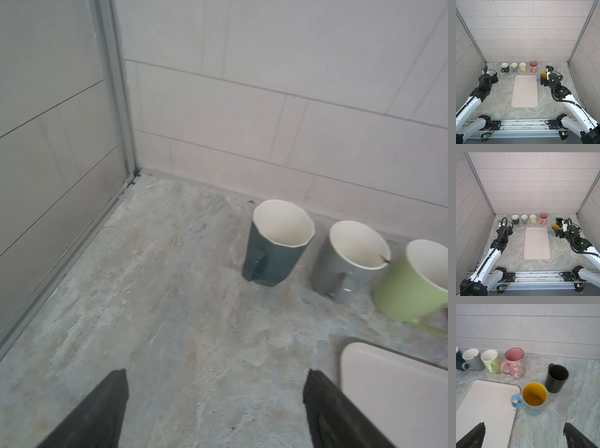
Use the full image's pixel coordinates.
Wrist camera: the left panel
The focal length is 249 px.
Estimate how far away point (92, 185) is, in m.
0.499
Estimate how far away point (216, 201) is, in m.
0.525
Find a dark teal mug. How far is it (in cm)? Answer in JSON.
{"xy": [268, 263], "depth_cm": 35.0}
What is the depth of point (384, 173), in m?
0.463
